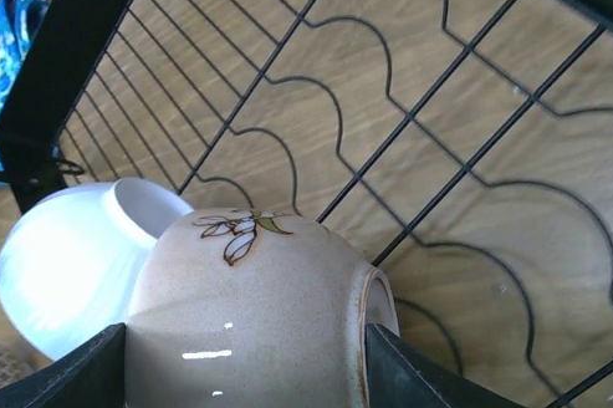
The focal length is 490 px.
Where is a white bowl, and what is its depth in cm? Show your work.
Pixel: (71, 264)
Edge pixels: (29, 341), (126, 178)
Apparent span = sqrt((126 - 29)^2 + (341 - 178)^2) = 190 px
Actual span ≈ 9.0 cm
Depth = focal length * actual span / apparent span = 490 * 9.0 / 190 = 23.2 cm
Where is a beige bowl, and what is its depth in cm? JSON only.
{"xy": [251, 370], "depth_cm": 12.9}
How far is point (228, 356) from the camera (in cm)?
13.0
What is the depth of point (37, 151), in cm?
39.6
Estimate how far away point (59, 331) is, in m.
0.217
